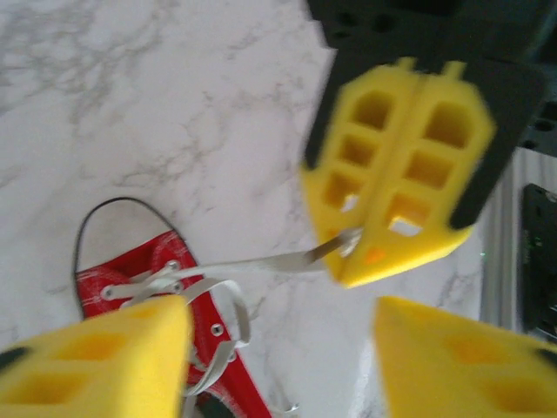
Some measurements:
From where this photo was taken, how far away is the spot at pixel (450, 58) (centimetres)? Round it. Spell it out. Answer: Eight centimetres.
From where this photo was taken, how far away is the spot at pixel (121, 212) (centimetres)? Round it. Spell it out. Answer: Twenty-five centimetres.
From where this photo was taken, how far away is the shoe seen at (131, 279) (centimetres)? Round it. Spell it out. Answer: Twenty-four centimetres.
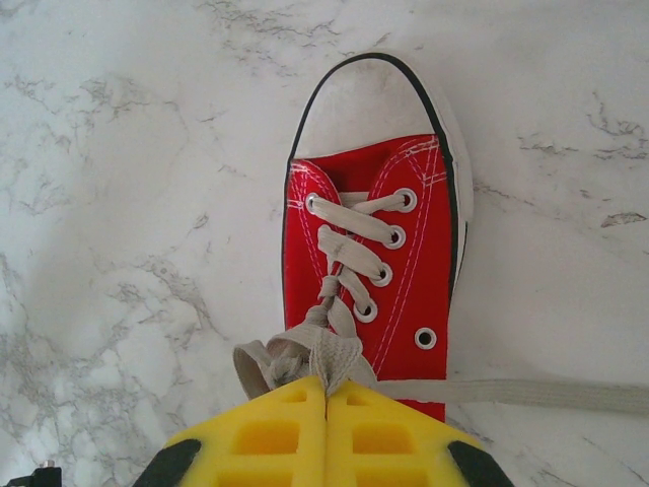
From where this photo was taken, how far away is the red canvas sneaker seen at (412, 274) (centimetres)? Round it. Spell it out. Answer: Fifteen centimetres.
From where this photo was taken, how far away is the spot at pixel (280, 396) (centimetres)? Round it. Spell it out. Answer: Eight centimetres.
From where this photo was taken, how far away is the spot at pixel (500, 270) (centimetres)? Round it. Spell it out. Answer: Eighteen centimetres.
